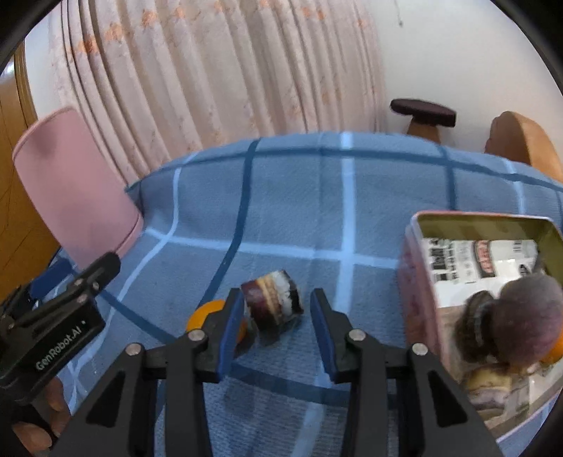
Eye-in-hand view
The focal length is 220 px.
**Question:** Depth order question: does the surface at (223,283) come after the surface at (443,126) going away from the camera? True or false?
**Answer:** false

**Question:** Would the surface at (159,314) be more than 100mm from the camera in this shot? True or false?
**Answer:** true

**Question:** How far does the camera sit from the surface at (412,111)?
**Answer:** From the look of it, the surface at (412,111) is 1233mm from the camera.

